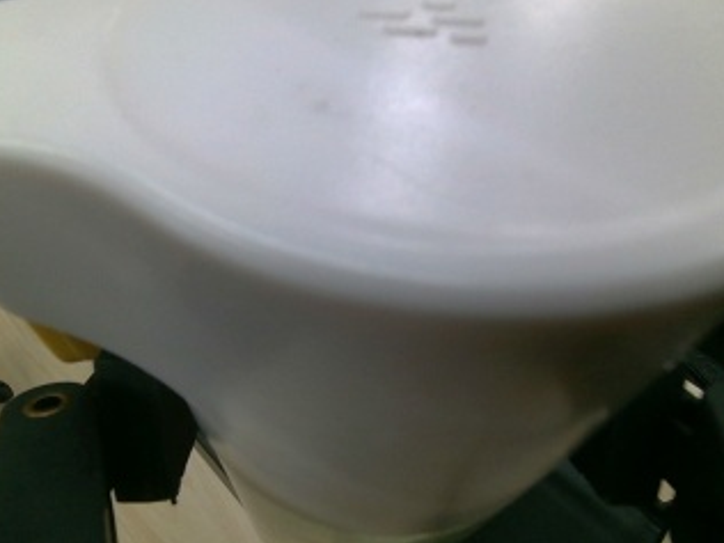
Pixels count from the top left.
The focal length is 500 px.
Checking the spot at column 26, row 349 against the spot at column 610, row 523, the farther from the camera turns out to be the spot at column 26, row 349.
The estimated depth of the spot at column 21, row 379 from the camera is 0.393 meters.
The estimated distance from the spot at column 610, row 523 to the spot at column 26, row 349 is 0.477 meters.
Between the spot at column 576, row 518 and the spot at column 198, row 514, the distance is 0.259 meters.
